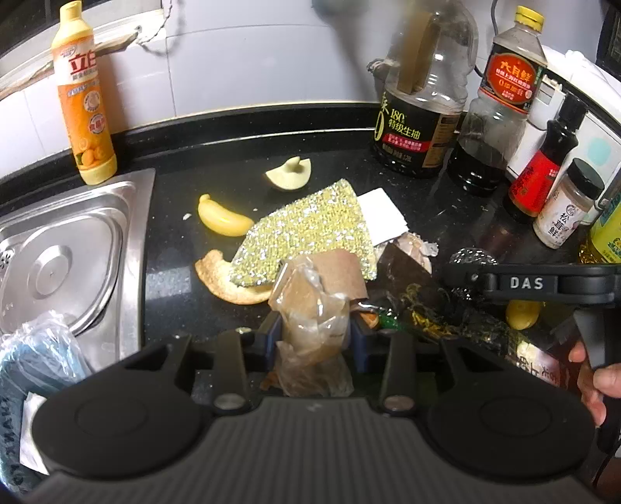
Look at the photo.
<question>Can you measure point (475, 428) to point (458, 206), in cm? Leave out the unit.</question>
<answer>32.6</answer>
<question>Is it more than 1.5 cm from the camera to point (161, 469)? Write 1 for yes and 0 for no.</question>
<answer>1</answer>
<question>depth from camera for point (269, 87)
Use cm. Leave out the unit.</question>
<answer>34.1</answer>
